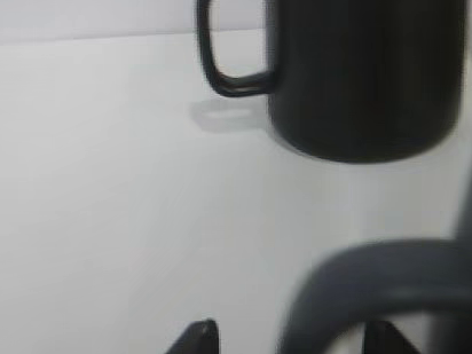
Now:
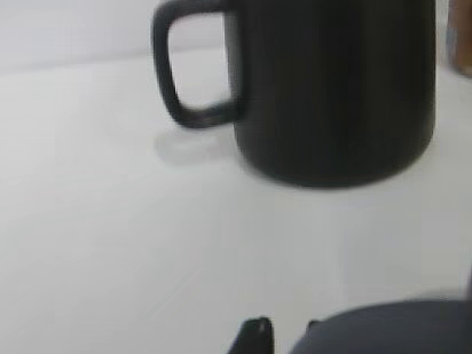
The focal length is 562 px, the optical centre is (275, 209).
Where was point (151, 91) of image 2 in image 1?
[190, 64]
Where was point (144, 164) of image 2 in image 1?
[181, 130]
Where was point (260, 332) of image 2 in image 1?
on the gripper
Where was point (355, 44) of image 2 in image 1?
[392, 23]
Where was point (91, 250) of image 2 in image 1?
[127, 202]
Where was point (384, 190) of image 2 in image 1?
[408, 168]
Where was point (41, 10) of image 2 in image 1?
out of view
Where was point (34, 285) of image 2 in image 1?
[74, 229]
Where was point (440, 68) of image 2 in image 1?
out of view
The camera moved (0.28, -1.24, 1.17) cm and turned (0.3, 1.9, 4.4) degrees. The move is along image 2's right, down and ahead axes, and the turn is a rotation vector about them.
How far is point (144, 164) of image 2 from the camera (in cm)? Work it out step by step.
In image 1: (181, 130)
Lens distortion: small
With the camera's turn undone = (181, 130) rotated by (-0.3, -1.9, -4.4) degrees = (156, 141)
Parallax in y = 141 − 164 = -23 px
Pixels from centre = 141 − 209 = -68 px
Depth = (focal length × move down − pixels from centre × move ahead) / parallax = (562 × (-1.24) − (-68) × 1.17) / (-23) = (-696.88 − (-79.56)) / (-23) = -617.32 / (-23) = 26.8 cm
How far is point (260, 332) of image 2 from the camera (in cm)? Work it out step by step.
In image 1: it moves with the camera, so can't triangulate
Estimated depth ≈ 10.8 cm
